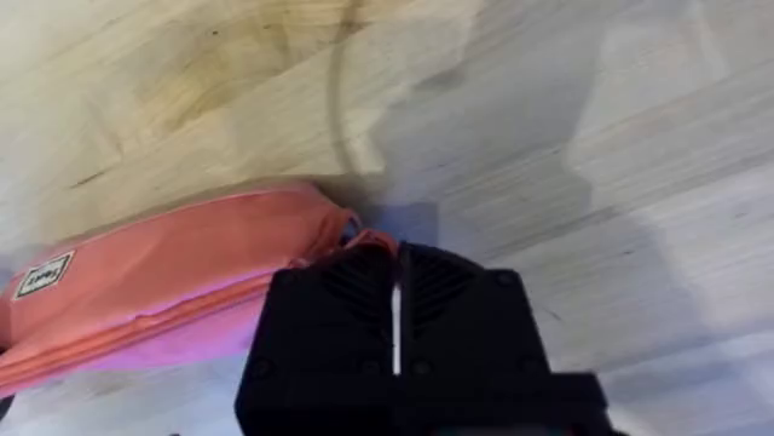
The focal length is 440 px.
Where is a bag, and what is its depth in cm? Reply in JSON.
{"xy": [138, 298], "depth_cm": 21.1}
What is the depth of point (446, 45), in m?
0.215
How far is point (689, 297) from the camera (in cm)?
23.8
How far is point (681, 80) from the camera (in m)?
0.206
